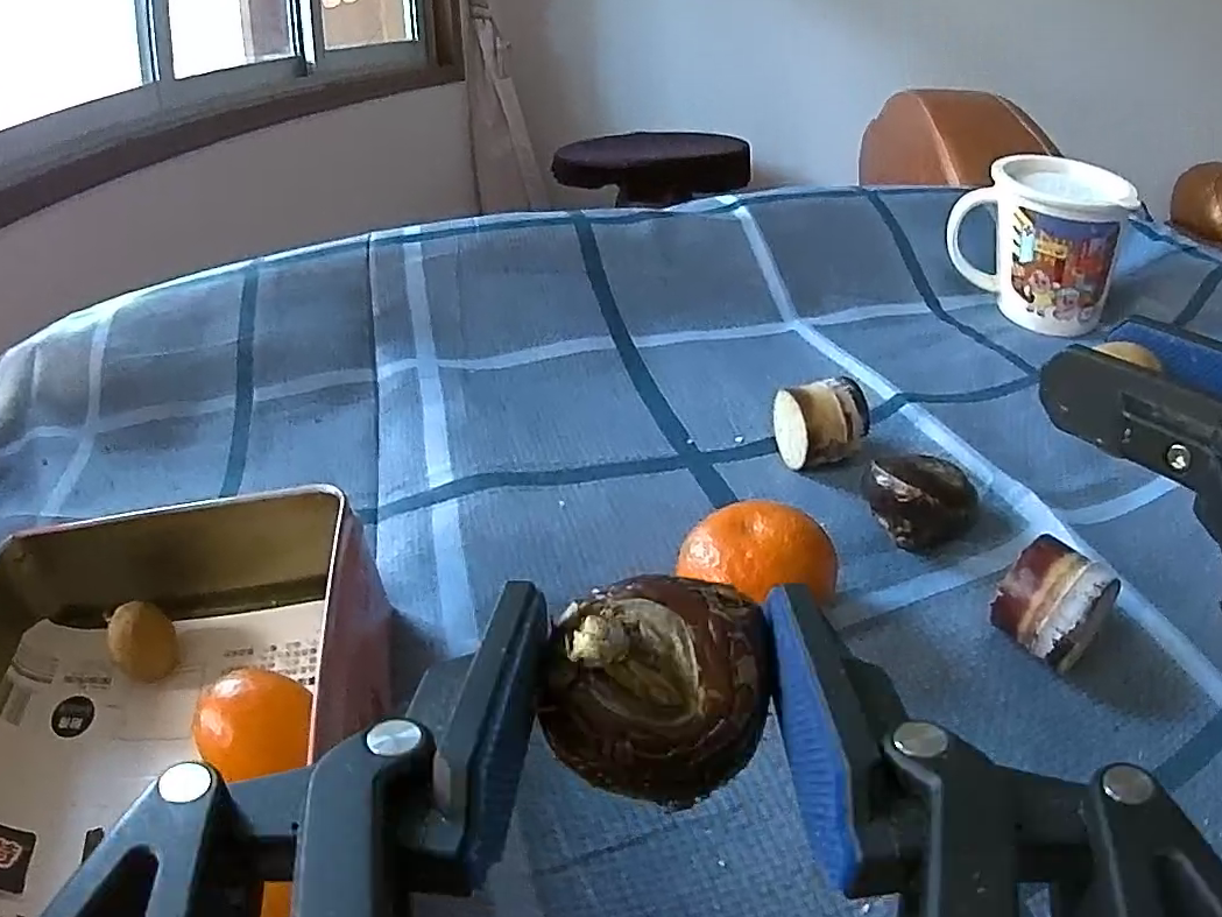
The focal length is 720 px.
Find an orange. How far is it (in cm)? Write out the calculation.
Location: (755, 547)
Opposite edges: (694, 527), (836, 575)
Span in the image = √((836 − 694)² + (575 − 527)²) = 150 px
Real span ≈ 4.4 cm
Depth = focal length × real span / span in the image = 720 × 4.4 / 150 = 21.1 cm
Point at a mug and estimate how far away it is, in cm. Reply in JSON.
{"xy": [1059, 210], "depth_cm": 35.3}
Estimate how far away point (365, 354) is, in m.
0.362
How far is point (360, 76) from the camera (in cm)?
169.3
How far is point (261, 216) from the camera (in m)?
1.405
